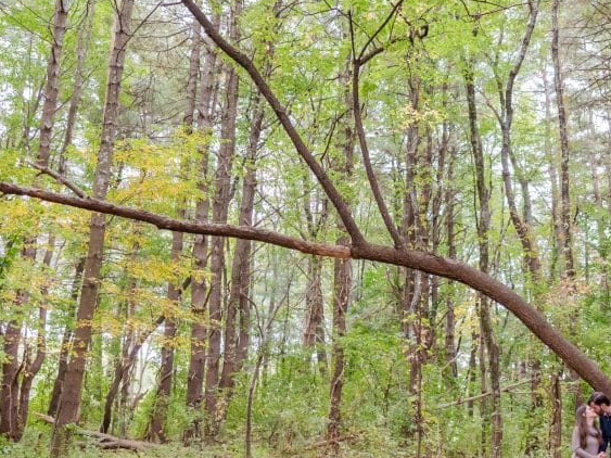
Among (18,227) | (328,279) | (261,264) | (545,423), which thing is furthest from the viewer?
(261,264)

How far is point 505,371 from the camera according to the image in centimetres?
1705

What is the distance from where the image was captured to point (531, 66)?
19324mm

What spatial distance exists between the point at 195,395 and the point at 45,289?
367 centimetres

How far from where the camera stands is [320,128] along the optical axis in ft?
45.6

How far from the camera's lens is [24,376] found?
12154mm

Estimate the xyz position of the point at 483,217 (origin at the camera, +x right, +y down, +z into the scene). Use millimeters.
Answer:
(3887, -253, 13627)

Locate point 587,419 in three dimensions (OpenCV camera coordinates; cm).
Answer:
(337, 228, 752)

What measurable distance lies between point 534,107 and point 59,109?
1514 cm

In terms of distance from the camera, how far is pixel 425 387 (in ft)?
40.4

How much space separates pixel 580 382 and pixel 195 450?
6.74 metres

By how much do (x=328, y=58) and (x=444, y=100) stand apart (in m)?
5.48

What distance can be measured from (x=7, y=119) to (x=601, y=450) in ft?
49.1

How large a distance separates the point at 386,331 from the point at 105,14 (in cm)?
1003

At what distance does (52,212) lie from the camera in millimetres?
10087

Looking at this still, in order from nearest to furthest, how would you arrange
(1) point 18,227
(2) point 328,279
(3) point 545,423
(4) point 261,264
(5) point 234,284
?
(1) point 18,227
(3) point 545,423
(5) point 234,284
(2) point 328,279
(4) point 261,264

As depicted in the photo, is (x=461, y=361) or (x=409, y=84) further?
(x=461, y=361)

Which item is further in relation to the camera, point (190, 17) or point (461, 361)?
point (461, 361)

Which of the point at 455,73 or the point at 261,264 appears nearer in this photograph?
the point at 455,73

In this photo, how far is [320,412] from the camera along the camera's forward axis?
37.7ft

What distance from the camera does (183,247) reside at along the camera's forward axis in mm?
15042

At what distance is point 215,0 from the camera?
805cm

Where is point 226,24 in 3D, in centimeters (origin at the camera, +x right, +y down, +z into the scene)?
(-176, -453, 1359)
